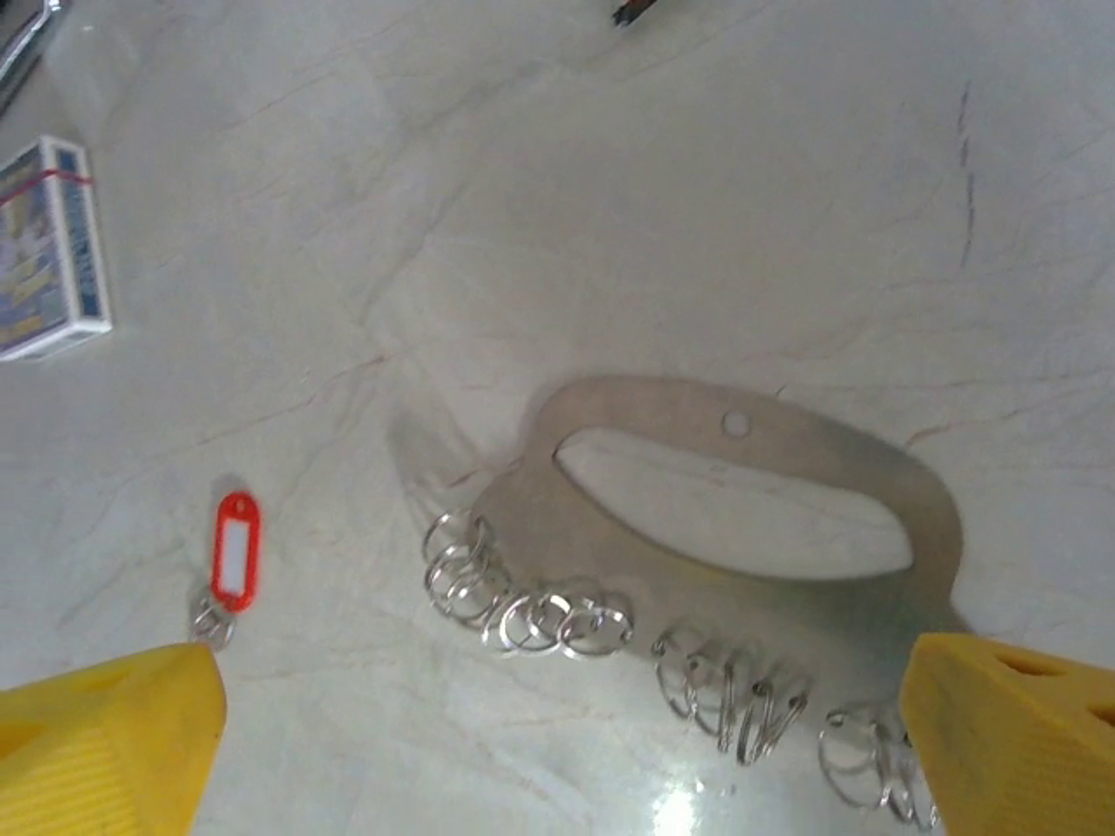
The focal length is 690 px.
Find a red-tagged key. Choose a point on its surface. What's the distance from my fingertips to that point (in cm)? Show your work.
Where the fingertips would meet: at (560, 678), depth ≈ 9.3 cm
Red-tagged key: at (237, 512), depth ≈ 27.6 cm
Forward = object depth - fingertip depth = 27.6 - 9.3 = 18.3 cm
Right of the fingertips ≈ -12.8 cm
Down from the fingertips ≈ 0.2 cm
Straight-line distance = √(forward² + right² + down²) = √(18.3² + (-12.8)² + 0.2²) = 22.3 cm
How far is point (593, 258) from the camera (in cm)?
21.2
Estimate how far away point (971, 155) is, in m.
0.169
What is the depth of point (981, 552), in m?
0.170
